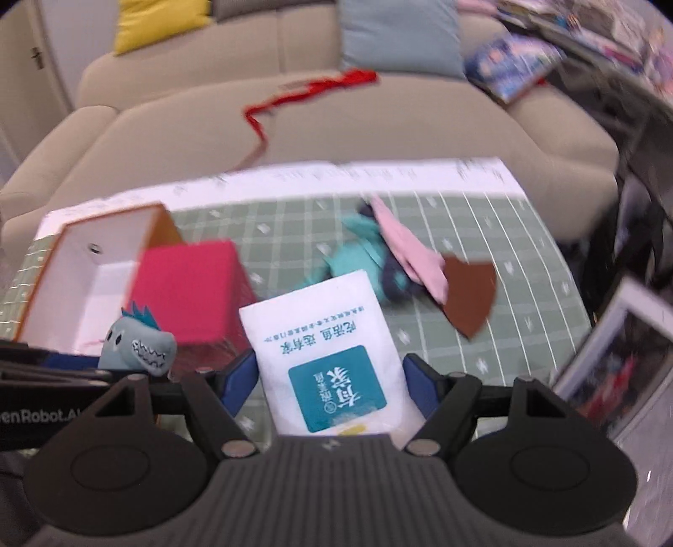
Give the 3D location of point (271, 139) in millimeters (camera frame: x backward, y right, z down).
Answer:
(-672, -141, -335)

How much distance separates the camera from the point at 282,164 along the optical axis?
0.622 meters

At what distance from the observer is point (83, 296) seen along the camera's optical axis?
416mm

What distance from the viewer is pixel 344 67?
0.869m

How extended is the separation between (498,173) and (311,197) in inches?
15.75

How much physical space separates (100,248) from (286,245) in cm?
32.8

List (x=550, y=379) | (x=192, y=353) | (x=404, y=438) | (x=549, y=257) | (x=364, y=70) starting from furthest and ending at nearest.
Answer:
1. (x=364, y=70)
2. (x=549, y=257)
3. (x=550, y=379)
4. (x=192, y=353)
5. (x=404, y=438)

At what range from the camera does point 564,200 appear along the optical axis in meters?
0.669

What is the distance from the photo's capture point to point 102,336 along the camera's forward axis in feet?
1.257

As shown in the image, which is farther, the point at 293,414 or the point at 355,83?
the point at 355,83

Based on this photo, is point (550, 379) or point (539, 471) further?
point (550, 379)

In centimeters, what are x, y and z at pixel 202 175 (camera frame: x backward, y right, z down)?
(-61.1, -28.0, -23.3)

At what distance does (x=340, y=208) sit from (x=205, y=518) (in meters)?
0.503

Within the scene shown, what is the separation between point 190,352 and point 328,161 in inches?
18.68

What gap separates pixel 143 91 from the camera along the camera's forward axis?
3.079 ft

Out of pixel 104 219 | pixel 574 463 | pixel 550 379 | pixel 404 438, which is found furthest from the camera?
pixel 104 219

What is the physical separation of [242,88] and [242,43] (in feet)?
0.830

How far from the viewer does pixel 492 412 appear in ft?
0.256

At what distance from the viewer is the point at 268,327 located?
13.8 cm

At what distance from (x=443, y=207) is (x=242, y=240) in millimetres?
338

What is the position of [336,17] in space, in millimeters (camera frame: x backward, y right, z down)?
(-846, 14, -971)

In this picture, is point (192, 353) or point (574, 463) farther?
point (192, 353)

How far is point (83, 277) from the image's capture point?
1.379 feet
